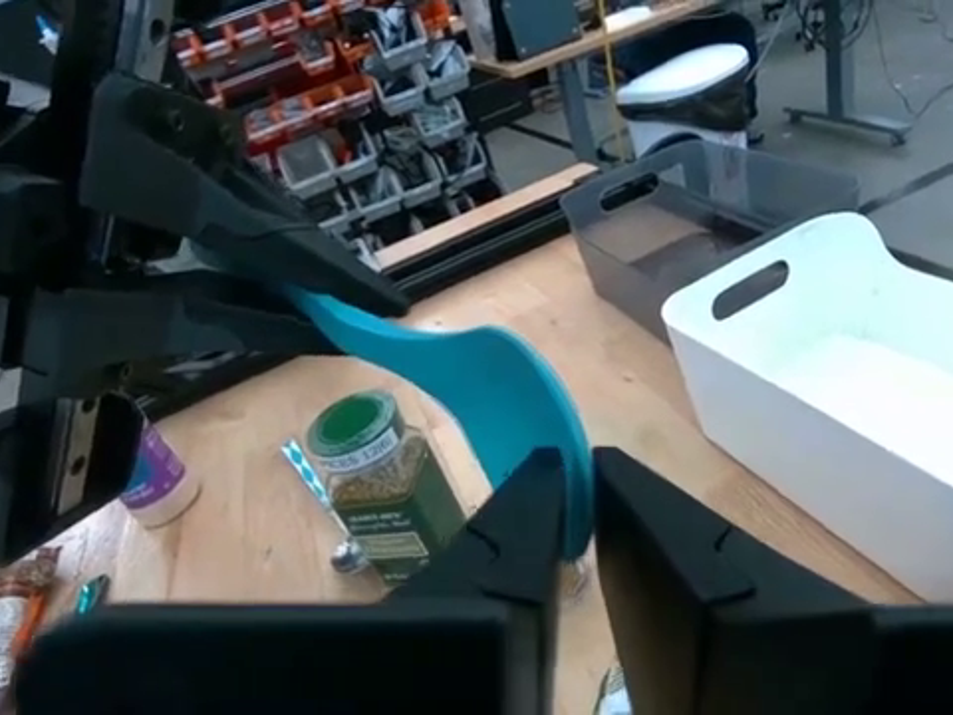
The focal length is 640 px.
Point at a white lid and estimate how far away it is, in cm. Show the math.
Location: (695, 70)
Edges: (619, 101), (746, 50)
Span in pixels = √((746 - 619)² + (101 - 50)²) = 137 px
Actual span ≈ 44.4 cm
Depth = focal length · actual span / span in pixels = 640 · 44.4 / 137 = 207.4 cm
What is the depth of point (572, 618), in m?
0.302
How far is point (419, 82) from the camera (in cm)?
203.8
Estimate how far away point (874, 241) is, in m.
0.361
